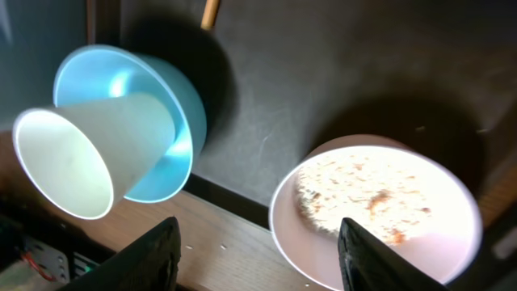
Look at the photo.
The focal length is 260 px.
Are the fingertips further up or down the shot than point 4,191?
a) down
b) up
a) down
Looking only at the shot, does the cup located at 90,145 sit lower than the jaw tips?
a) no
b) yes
a) no
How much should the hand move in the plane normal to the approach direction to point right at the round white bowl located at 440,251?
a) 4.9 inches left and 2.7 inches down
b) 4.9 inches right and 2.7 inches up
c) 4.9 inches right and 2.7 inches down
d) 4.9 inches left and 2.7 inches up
c) 4.9 inches right and 2.7 inches down
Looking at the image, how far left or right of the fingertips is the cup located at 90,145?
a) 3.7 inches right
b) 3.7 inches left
b) 3.7 inches left
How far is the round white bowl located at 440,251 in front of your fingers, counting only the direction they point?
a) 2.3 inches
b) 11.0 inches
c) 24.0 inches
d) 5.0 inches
a) 2.3 inches
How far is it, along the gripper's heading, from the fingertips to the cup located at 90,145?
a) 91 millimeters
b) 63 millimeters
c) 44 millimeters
b) 63 millimeters
